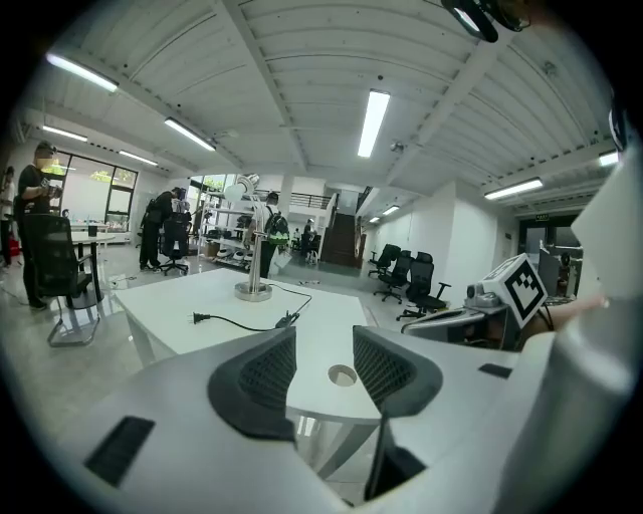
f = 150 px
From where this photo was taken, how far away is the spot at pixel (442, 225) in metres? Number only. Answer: 2.70
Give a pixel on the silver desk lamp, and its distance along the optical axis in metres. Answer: (253, 292), 0.52 m
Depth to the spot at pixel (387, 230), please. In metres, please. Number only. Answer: 4.64
